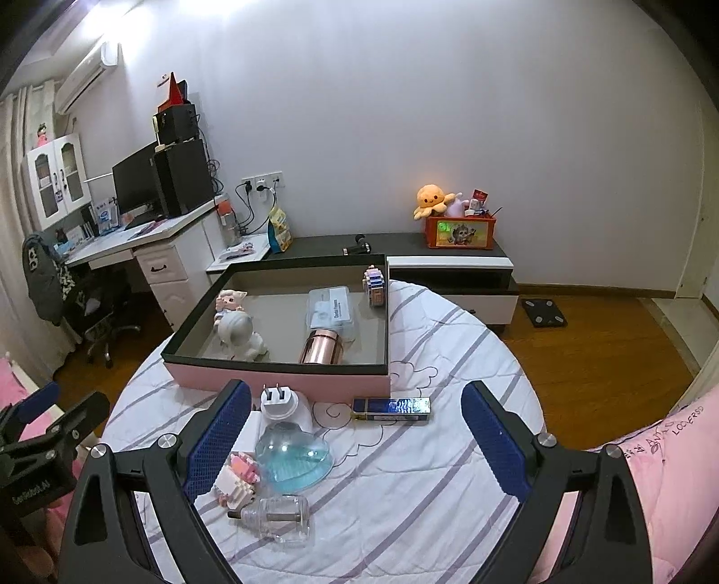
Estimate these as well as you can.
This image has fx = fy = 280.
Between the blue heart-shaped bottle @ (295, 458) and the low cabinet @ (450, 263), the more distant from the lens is the low cabinet.
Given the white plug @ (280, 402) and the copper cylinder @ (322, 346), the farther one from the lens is the copper cylinder.
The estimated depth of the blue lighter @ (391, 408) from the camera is 26.4 cm.
